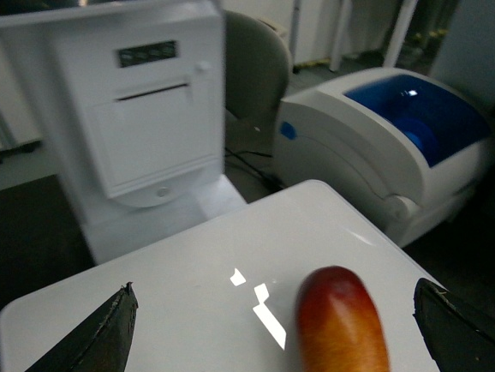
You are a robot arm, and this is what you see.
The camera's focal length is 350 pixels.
gripper aim correction toward the mango - Right by 6cm, then down by 11cm
remaining fingertip advance to the scale - 23cm
forward distance from the fingertips along the gripper's axis to the mango - 7cm
the scale L/R of the gripper - Left
